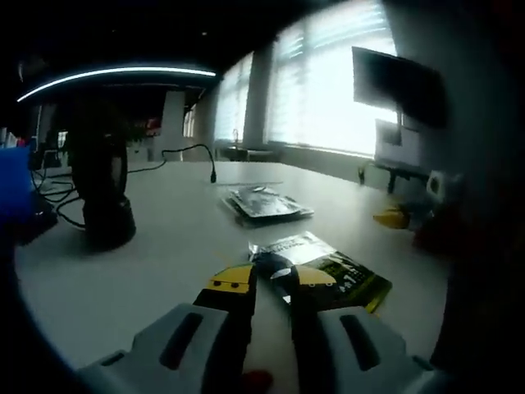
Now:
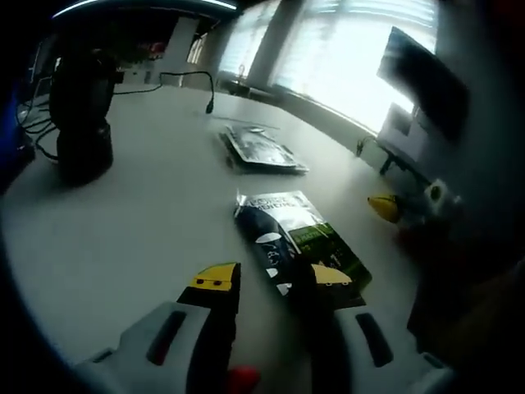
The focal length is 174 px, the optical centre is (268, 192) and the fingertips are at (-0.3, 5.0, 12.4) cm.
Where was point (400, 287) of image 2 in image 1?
[426, 285]
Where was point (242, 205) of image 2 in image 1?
[255, 253]
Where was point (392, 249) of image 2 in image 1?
[412, 254]
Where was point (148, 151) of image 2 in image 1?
[164, 220]
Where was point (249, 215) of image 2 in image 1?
[262, 259]
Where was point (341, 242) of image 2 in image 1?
[354, 263]
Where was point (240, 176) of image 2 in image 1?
[251, 231]
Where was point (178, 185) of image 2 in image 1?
[196, 245]
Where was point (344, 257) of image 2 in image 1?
[359, 274]
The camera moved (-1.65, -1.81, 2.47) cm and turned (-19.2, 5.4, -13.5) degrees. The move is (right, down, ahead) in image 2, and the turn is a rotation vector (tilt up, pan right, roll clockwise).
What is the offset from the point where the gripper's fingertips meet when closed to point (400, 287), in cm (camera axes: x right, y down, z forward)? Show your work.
Match in image 1: (426, 285)
Lens distortion: too large to triangulate
Depth by eye: about 15.6 cm
Right of the camera: about 18.1 cm
Down from the camera: about 13.0 cm
From the fingertips = (right, down, depth) - fingertips = (18.1, 13.0, 15.6) - (-0.3, 5.0, 12.4) = (18.4, 8.0, 3.2) cm
Between the fingers? no
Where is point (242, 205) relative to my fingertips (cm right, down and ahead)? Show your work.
Match in image 1: (255, 253)
Lens distortion: too large to triangulate
Depth by eye: about 19.3 cm
Right of the camera = (x - centre x) * depth / focal length = (242 - 268) * 19.3 / 174 = -2.9 cm
Down from the camera = (y - centre y) * depth / focal length = (205 - 192) * 19.3 / 174 = 1.4 cm
From the fingertips = (right, down, depth) - fingertips = (-2.9, 1.4, 19.3) - (-0.3, 5.0, 12.4) = (-2.6, -3.6, 6.9) cm
Between the fingers? no
